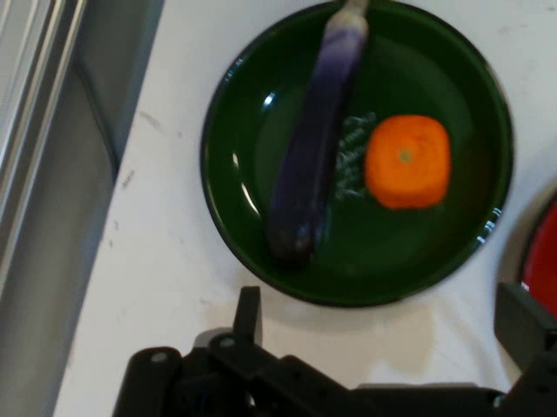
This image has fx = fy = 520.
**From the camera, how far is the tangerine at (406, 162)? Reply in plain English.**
The depth of the tangerine at (406, 162) is 34.5 centimeters.

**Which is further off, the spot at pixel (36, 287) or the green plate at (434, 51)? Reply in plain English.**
Of the two, the spot at pixel (36, 287) and the green plate at (434, 51), the farther is the spot at pixel (36, 287).

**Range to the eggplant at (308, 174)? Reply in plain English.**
In camera coordinates, the eggplant at (308, 174) has a depth of 37.1 centimeters.

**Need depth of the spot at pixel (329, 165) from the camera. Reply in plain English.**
Relative to the camera, the spot at pixel (329, 165) sits at a depth of 38.3 centimeters.

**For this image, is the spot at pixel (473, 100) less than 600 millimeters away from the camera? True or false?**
True.

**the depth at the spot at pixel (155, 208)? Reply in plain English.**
The spot at pixel (155, 208) appears at a camera distance of 43.9 centimeters.

